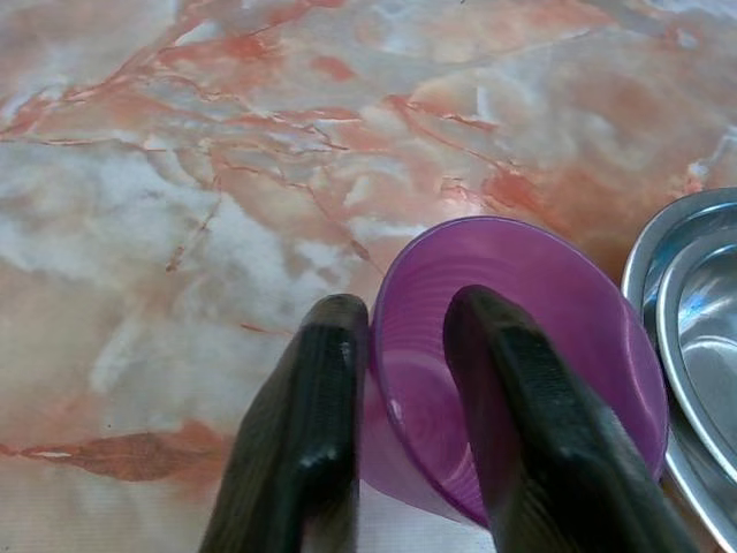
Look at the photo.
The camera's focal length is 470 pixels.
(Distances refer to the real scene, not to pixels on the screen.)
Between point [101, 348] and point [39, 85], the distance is 6.2 inches.
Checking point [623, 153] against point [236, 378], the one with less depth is point [236, 378].
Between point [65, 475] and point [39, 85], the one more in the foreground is point [65, 475].
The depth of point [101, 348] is 7.0 inches.
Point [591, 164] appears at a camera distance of 10.7 inches.
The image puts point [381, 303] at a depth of 4.1 inches.
